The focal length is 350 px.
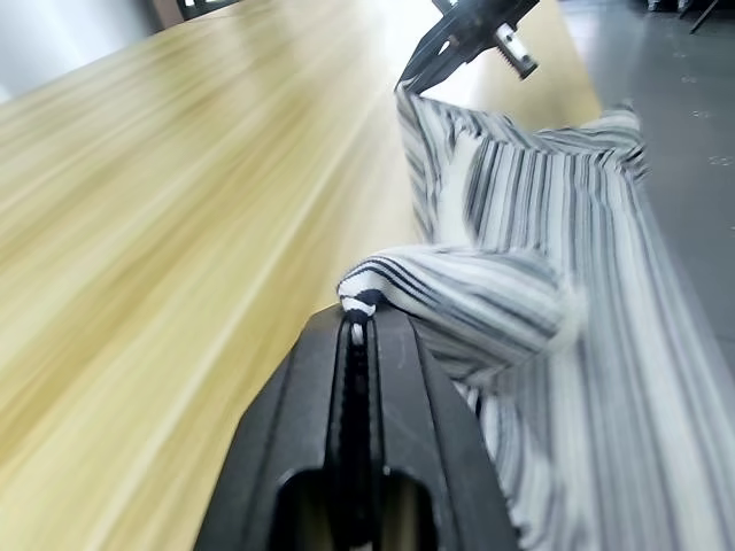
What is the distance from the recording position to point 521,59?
0.903ft

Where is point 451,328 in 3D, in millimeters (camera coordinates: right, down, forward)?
(22, 9, 95)

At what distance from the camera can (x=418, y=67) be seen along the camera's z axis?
0.285 metres

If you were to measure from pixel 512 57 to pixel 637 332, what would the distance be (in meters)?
0.235

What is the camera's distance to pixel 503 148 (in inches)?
10.34

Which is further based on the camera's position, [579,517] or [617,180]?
[617,180]

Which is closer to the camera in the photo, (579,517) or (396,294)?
(396,294)

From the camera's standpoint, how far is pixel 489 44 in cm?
28.0

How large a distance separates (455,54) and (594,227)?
18.7 centimetres

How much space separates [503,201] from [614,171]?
3.14 inches

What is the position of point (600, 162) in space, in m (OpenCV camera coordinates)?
(0.156, -0.091, 0.236)

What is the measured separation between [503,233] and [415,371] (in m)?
0.162

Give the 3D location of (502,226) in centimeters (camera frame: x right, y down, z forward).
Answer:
(7.8, -4.1, 20.6)

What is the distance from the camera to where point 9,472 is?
0.576 feet

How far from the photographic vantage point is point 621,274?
0.179 m

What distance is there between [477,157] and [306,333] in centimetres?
23.4

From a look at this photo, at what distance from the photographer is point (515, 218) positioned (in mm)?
209

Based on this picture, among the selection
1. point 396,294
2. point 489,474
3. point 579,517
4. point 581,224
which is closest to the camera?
point 489,474

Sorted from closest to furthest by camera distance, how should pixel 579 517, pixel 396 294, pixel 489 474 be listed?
pixel 489 474 < pixel 396 294 < pixel 579 517

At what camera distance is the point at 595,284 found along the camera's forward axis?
6.97 inches

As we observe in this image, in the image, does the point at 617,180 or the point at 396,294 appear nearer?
the point at 396,294

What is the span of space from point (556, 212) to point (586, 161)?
2.52 inches

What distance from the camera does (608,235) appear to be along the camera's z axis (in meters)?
0.195
